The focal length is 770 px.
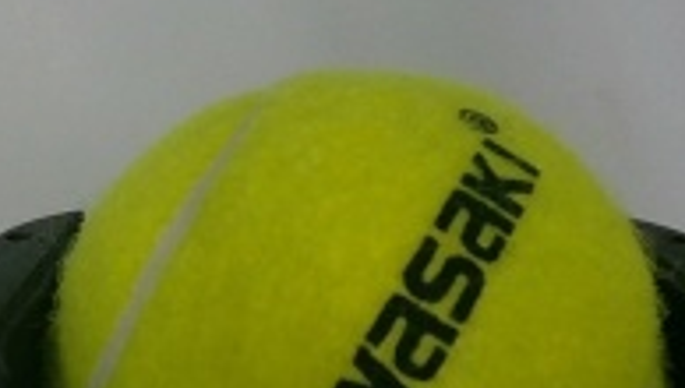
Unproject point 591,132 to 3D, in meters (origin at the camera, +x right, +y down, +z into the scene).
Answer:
(0.067, -0.017, 0.215)

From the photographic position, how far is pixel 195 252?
67mm

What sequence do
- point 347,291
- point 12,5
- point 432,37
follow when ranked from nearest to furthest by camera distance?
point 347,291 < point 12,5 < point 432,37

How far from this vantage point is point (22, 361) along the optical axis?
2.82 inches

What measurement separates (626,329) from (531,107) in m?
0.146

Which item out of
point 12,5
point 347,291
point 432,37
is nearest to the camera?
point 347,291

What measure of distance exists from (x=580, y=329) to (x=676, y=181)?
0.168 metres

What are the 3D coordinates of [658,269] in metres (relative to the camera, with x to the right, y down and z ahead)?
(0.035, 0.009, 0.089)

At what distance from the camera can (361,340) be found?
63 millimetres

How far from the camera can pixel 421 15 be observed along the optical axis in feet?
0.673

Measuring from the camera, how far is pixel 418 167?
0.229 ft

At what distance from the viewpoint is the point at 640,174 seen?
0.218 meters

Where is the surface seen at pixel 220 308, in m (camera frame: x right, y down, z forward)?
(-0.011, 0.010, 0.065)

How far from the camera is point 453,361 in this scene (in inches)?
2.51

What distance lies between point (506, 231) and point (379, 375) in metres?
0.017

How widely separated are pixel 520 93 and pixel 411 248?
15.4cm

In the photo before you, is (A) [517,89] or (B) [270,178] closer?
(B) [270,178]

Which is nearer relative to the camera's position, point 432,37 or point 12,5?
point 12,5

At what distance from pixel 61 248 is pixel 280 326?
36 mm

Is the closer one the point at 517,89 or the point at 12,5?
the point at 12,5

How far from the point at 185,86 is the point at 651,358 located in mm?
141

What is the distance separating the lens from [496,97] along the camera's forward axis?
0.209 m

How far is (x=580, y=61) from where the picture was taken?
21.5cm
